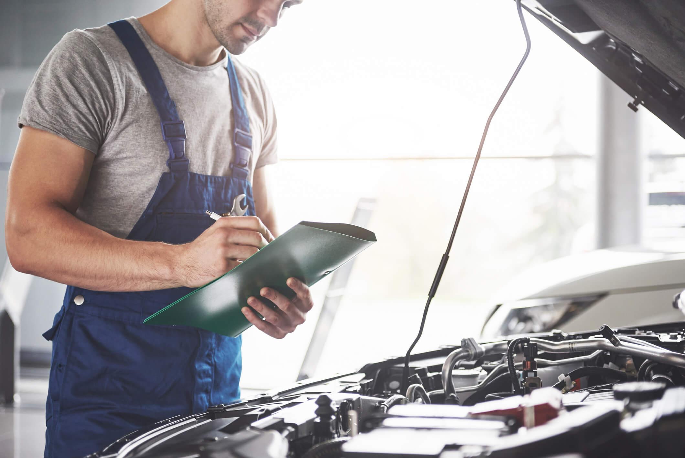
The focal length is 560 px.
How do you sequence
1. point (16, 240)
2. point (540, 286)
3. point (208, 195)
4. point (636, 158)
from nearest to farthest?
point (16, 240) < point (208, 195) < point (540, 286) < point (636, 158)

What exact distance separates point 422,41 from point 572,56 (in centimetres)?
133

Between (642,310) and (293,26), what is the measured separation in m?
3.70

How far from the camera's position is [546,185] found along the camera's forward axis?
8125 millimetres

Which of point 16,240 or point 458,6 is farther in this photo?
point 458,6

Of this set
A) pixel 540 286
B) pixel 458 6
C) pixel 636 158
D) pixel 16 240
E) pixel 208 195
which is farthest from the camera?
pixel 458 6

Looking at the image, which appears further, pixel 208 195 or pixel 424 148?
pixel 424 148

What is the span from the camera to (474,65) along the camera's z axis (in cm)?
520

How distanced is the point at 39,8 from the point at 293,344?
4.32 metres

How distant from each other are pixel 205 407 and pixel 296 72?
4.12m

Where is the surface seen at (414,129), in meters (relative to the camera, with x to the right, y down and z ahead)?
(0.60, -0.83, 4.63)

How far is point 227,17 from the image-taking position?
1.12 m

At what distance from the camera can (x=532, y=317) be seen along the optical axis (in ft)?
7.59

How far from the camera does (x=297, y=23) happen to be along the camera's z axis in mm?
4785

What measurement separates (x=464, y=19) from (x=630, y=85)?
4.23m

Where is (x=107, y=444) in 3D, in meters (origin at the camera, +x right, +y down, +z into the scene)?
(-0.40, 0.37, 0.95)

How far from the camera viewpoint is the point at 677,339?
3.95 feet

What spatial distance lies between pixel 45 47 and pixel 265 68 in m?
1.79

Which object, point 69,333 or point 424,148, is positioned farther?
point 424,148

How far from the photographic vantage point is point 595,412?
601 millimetres

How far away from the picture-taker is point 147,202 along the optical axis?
1.09m

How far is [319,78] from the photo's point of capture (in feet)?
16.4

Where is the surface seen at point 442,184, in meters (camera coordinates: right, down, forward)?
(1.75, -0.78, 9.77)
